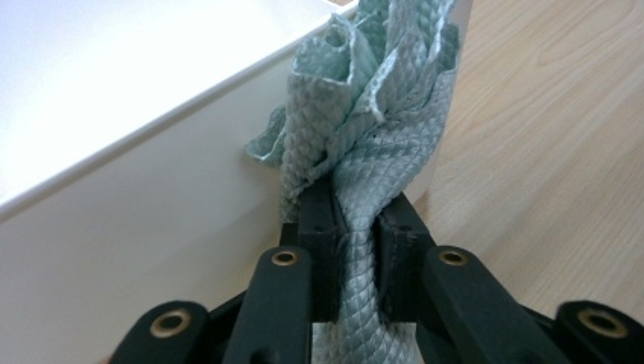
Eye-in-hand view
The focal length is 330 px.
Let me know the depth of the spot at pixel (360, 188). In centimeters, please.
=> Approx. 8.8 centimeters.
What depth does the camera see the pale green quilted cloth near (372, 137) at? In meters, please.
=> Approx. 0.090 meters.
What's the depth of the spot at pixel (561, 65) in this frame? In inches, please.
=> Approx. 10.4 inches.
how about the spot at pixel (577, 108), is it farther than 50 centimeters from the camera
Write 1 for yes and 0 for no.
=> 0
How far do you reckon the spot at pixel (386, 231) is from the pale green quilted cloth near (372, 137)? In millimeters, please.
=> Approx. 26 millimeters.
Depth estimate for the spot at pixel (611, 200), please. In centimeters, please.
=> Approx. 19.2 centimeters.
